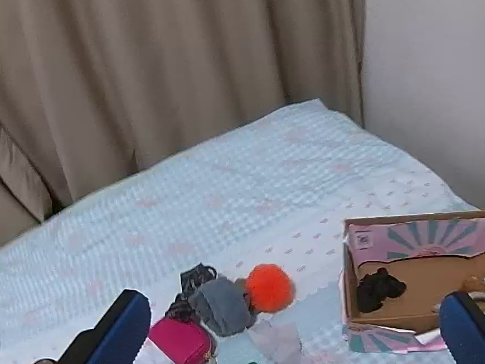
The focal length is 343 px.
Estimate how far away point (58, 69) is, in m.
0.684
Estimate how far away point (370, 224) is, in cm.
50.2
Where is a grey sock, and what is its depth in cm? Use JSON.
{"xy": [223, 305], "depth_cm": 48.0}
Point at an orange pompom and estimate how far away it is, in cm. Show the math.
Position in the image: (270, 287)
Edge pixels: (248, 294), (292, 281)
Size in pixels = √((292 - 248)² + (294 - 281)²) = 46 px
Actual size ≈ 7.1 cm
Depth = focal length × actual size / size in pixels = 343 × 7.1 / 46 = 52.9 cm
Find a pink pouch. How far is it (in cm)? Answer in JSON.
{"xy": [181, 341], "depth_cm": 46.4}
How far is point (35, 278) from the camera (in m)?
0.636
